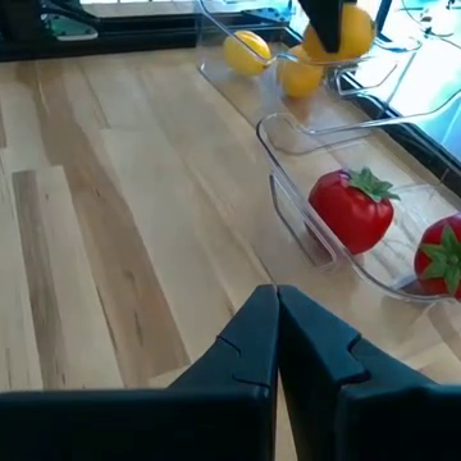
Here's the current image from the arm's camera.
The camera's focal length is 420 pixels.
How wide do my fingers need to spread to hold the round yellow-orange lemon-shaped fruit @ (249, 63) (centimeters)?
About 6.1 centimeters

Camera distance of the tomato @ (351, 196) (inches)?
About 12.3 inches

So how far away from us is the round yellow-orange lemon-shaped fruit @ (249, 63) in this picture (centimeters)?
About 53.4 centimeters

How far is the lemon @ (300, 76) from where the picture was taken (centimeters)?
About 50.4 centimeters

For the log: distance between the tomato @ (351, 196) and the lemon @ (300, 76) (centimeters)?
About 25.2 centimeters

